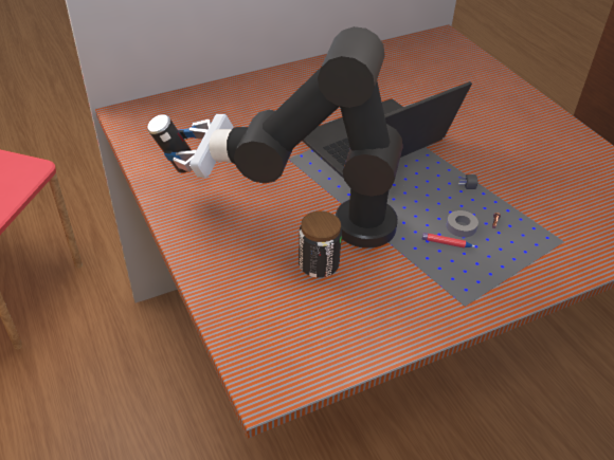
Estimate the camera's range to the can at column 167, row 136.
about 1.41 m
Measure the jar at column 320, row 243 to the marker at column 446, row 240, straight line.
about 0.30 m
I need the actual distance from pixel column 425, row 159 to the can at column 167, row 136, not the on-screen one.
about 0.63 m
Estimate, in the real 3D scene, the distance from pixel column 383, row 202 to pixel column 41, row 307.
about 1.44 m
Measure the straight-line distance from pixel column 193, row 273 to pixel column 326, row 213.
about 0.30 m
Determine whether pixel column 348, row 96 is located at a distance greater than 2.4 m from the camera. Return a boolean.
false
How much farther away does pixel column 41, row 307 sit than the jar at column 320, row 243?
about 1.00 m
